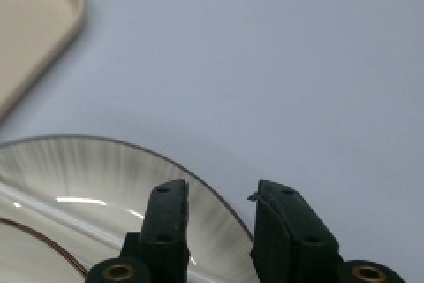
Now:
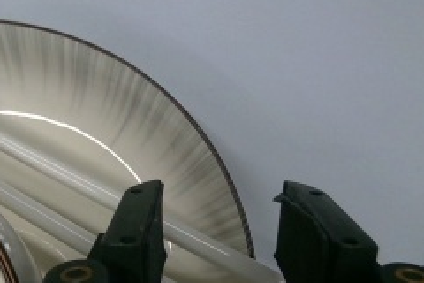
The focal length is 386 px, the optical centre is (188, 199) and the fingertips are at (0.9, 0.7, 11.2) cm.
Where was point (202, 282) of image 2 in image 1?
out of view
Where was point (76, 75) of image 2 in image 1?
[129, 170]
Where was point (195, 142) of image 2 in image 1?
[225, 217]
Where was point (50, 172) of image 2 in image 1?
[103, 239]
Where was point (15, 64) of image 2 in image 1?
[82, 165]
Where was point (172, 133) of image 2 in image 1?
[206, 210]
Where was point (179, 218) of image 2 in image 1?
[217, 277]
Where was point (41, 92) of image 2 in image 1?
[101, 184]
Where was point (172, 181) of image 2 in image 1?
[208, 248]
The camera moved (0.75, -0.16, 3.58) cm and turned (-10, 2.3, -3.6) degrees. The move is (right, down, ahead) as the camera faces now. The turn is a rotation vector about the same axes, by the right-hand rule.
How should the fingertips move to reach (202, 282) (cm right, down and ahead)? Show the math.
Same point in image 1: out of view, so can't triangulate
Depth by eye ≈ 13.2 cm
Right of the camera = (x − centre x) × depth / focal length = (202 − 188) × 13.2 / 386 = 0.5 cm
Down from the camera = (y − centre y) × depth / focal length = (282 − 199) × 13.2 / 386 = 2.8 cm
Offset = (right, down, depth) − fingertips = (0.5, 2.8, 13.2) − (0.9, 0.7, 11.2) = (-0.4, 2.1, 2.0) cm
Would the fingertips close on that exact spot? no
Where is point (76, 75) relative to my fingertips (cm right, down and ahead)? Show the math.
Same point in image 1: (129, 170)
Lens distortion: small
Without the rotation = (129, 170) rotated by (10, -2.3, 3.6) degrees = (115, 96)
Disparity in x = 115 − 76 = 39 px
Pixels from centre = 115 − 188 = -73 px
Depth = (focal length × move right − pixels from centre × move ahead) / disparity = (386 × 0.75 − (-73) × 3.58) / 39 = (289.5 − (-261.34)) / 39 = 550.84 / 39 = 14.1 cm
Right of the camera = (x − centre x) × depth / focal length = (76 − 188) × 14.1 / 386 = -4.1 cm
Down from the camera = (y − centre y) × depth / focal length = (75 − 199) × 14.1 / 386 = -4.5 cm
Offset = (right, down, depth) − fingertips = (-4.1, -4.5, 14.1) − (0.9, 0.7, 11.2) = (-5.0, -5.2, 2.9) cm
Would the fingertips close on that exact spot? no
